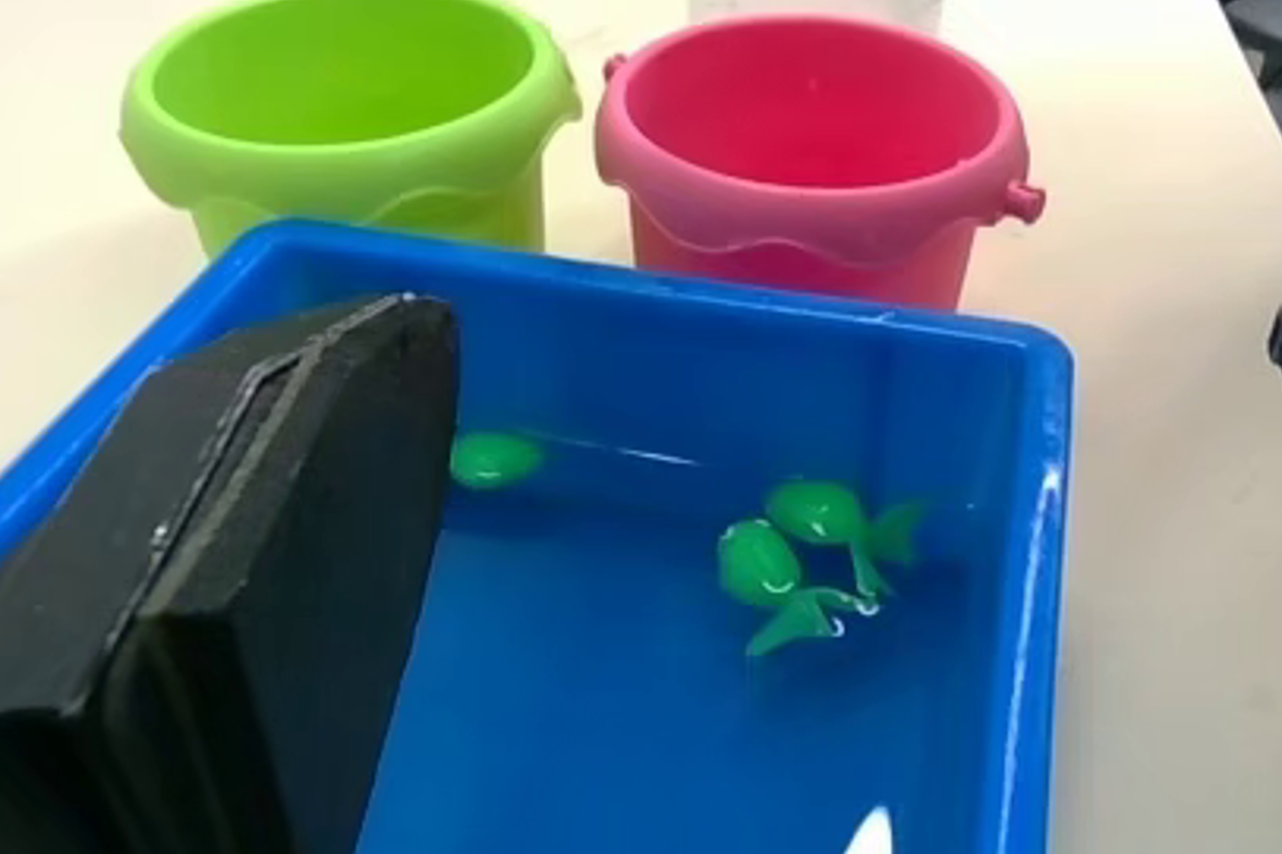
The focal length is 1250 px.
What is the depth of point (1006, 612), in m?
0.18
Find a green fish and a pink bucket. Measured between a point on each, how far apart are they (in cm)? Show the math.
Green fish: at (814, 512), depth ≈ 27.9 cm
Pink bucket: at (807, 152), depth ≈ 35.3 cm
Gap in the image plane ≈ 9.5 cm
Depth gap = 35.3 - 27.9 = 7.4 cm
Straight-line distance = √(gap in the image plane² + depth gap²) = √(9.5² + 7.4²) = 12.0 cm
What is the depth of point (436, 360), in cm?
9.1
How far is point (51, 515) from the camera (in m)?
0.06
